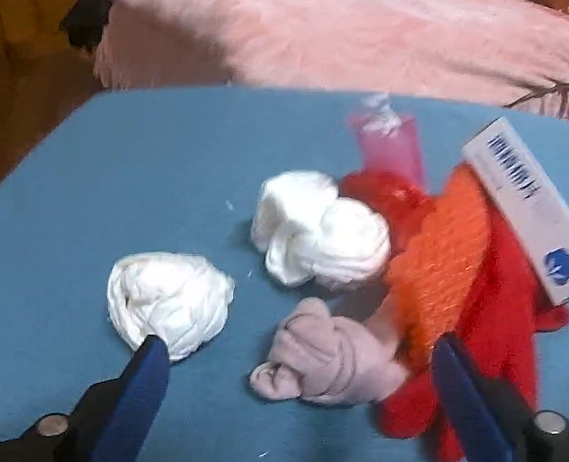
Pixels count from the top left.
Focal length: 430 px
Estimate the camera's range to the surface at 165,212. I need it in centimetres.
27.0
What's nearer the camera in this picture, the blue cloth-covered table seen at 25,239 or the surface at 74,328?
surface at 74,328
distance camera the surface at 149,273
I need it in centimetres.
17.1
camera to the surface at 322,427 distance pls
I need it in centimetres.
16.3
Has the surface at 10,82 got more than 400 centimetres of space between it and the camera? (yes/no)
No.
